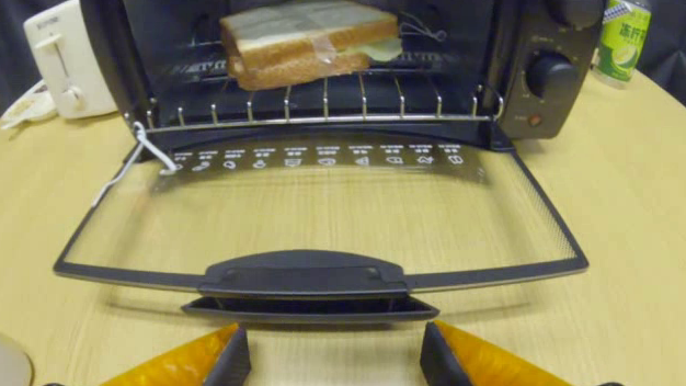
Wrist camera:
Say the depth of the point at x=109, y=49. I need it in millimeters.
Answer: 180 mm
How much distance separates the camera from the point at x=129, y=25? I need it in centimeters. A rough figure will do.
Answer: 18 cm
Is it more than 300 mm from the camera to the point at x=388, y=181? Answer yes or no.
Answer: no
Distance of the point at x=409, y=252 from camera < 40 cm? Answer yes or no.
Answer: yes
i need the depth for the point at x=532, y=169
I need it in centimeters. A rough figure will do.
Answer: 24 cm
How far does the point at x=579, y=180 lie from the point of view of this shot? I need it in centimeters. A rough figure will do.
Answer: 23 cm
